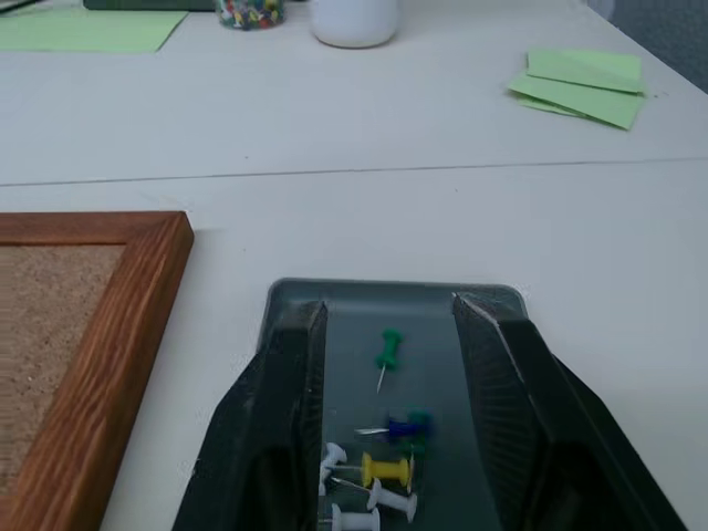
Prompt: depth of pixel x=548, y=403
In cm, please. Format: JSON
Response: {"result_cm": 6.2}

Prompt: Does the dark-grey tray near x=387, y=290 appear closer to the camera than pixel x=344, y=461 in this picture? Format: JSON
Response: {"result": false}

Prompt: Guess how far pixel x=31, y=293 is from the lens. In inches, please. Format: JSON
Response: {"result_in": 7.1}

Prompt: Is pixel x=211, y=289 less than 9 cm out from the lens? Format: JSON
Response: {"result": false}

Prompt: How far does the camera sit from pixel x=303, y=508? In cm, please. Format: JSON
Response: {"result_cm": 6.6}

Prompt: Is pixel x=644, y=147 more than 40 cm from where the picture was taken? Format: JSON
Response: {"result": false}

